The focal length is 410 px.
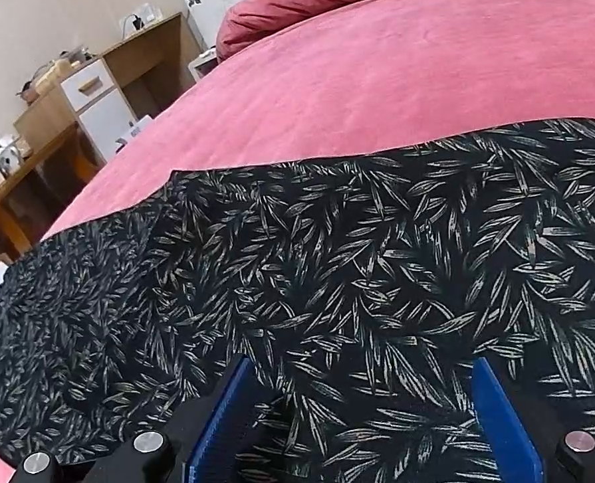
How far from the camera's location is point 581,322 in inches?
4.20

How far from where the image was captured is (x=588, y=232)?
12.6cm

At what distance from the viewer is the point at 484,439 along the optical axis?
0.318ft

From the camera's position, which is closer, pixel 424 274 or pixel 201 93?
pixel 424 274

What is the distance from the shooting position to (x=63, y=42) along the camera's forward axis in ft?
6.369

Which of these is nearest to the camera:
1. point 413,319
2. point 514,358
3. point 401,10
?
point 514,358

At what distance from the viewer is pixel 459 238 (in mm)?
154

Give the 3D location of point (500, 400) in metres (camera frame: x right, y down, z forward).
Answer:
(0.047, 0.038, 0.084)

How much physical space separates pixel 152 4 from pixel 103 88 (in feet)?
2.775

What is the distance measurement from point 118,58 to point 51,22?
573mm

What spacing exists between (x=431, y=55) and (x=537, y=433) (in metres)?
0.435

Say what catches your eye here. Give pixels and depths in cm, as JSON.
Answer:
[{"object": "pink blanket", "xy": [565, 69], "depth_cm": 27.5}]

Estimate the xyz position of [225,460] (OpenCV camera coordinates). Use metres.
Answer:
(-0.018, 0.049, 0.083)

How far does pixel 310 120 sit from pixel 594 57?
0.913ft

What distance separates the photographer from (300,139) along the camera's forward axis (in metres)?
0.356

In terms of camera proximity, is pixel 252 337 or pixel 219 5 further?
pixel 219 5

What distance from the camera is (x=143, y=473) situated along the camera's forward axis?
66mm

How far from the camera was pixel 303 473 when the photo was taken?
0.112 m
